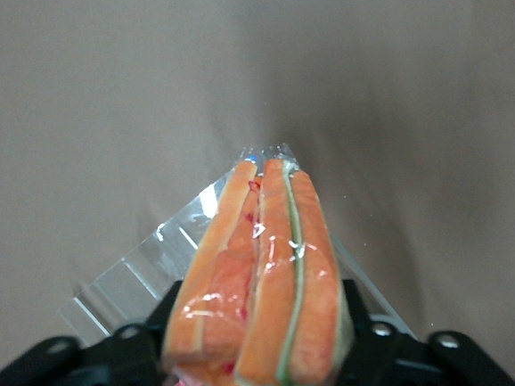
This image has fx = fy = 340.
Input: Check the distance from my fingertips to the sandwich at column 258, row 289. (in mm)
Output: 47
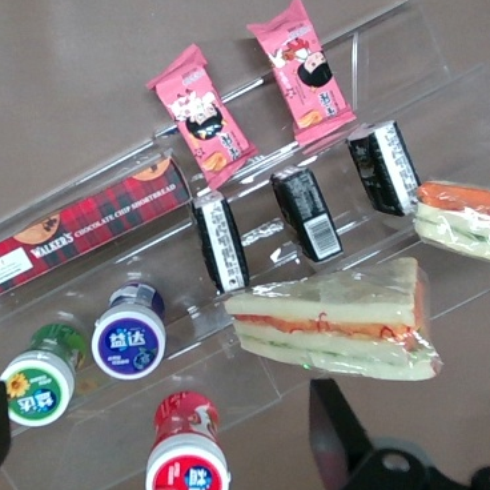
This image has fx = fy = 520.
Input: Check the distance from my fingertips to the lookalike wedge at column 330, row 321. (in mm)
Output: 206
